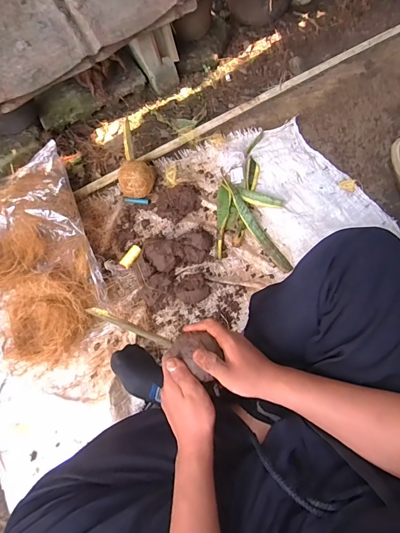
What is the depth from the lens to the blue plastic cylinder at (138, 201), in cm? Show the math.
Opposite edges: (123, 201), (150, 201)
Real size parallel to the image plane ≈ 6.4 cm
Size in pixels = 150 - 123 = 27 px
Focal length ≈ 340 px
Distance = focal length · real size / size in pixels = 340 · 6.4 / 27 = 80.6 cm
